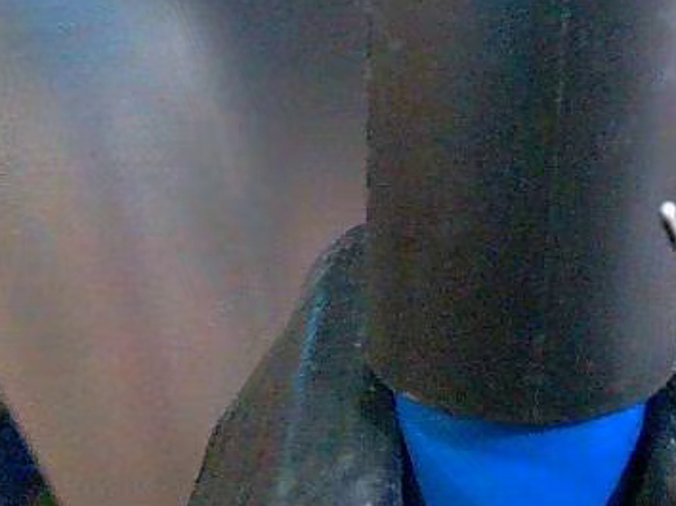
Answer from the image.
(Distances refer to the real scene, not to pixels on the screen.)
Between point (375, 155) and point (421, 503), how far is it? Roughly is fine.
Close to 28 millimeters.

What's the range from the camera to point (375, 155)? Roughly is fine.
Depth: 60 millimeters.

Kindly provide the distance between point (478, 484) and point (422, 115). Roughly is fine.
Somewhere around 29 millimeters.

What's the distance from my viewpoint to point (422, 115)? Roughly is fine.
I'd say 55 millimeters.

